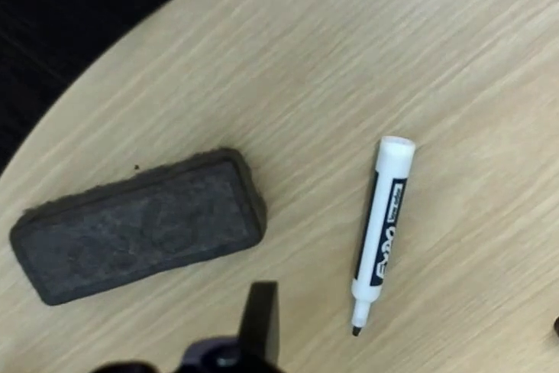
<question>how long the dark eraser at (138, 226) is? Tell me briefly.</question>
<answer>Roughly 127 mm.</answer>
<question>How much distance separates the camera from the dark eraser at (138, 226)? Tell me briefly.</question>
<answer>Somewhere near 282 mm.</answer>
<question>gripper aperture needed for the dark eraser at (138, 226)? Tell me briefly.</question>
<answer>51 mm wide.</answer>
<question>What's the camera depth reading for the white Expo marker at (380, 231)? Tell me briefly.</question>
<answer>Roughly 299 mm.</answer>
